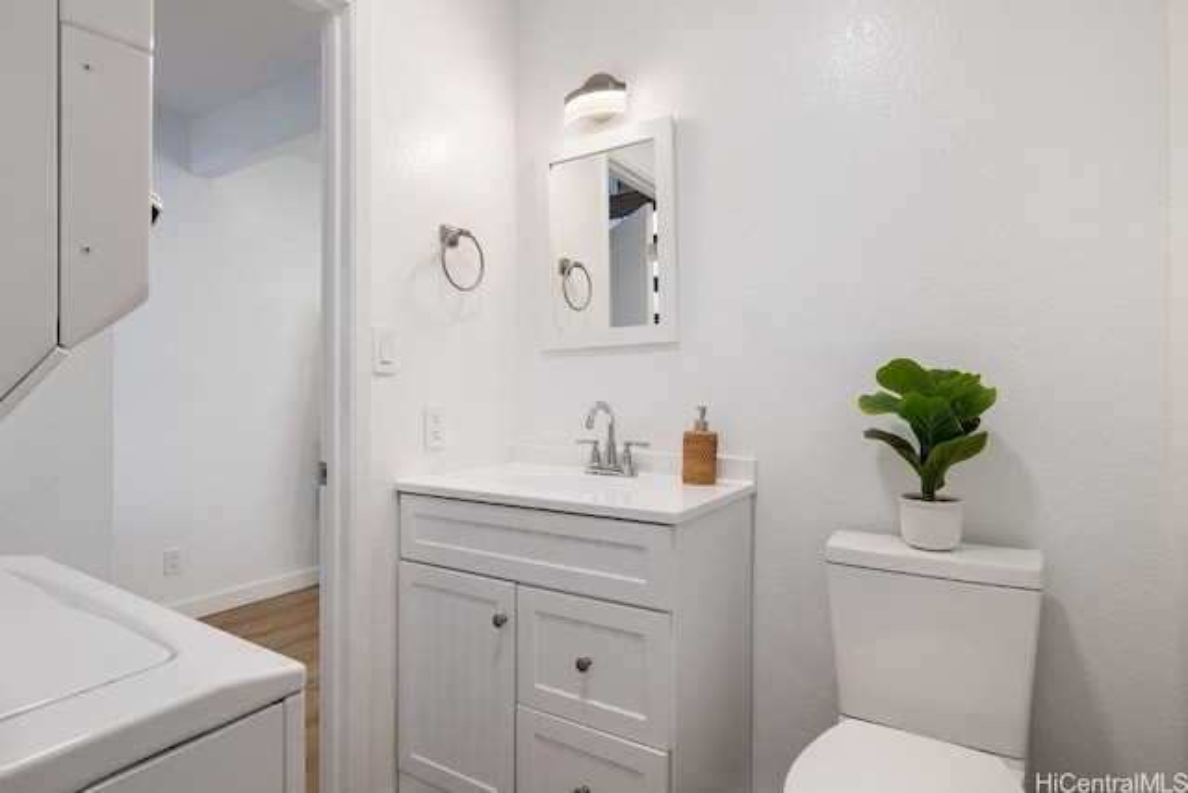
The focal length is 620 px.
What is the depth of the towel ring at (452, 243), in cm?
177.6
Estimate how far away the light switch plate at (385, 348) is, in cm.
158.7
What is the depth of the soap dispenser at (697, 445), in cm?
160.9
